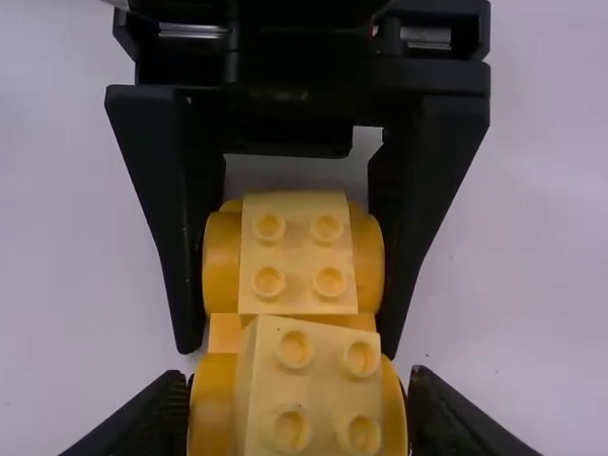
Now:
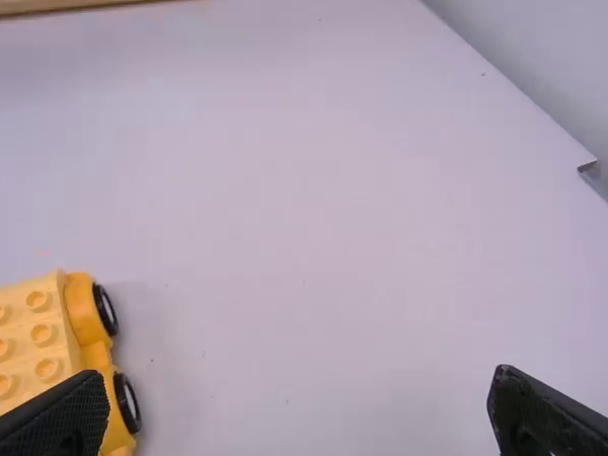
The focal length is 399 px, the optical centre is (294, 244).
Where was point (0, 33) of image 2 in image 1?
out of view
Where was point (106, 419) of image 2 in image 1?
on the gripper
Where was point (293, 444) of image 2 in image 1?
out of view
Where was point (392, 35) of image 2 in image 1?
out of view
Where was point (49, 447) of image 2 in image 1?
on the gripper
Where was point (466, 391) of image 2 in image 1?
out of view
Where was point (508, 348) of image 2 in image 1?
out of view
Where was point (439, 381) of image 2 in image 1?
out of view
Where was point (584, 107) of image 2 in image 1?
out of view
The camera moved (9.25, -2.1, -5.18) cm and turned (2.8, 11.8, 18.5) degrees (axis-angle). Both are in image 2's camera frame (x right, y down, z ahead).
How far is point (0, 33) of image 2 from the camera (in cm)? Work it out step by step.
Match in image 1: out of view, so can't triangulate
Depth: about 33.1 cm
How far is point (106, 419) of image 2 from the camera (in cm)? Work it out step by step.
Match in image 1: it moves with the camera, so can't triangulate
Depth: about 9.7 cm
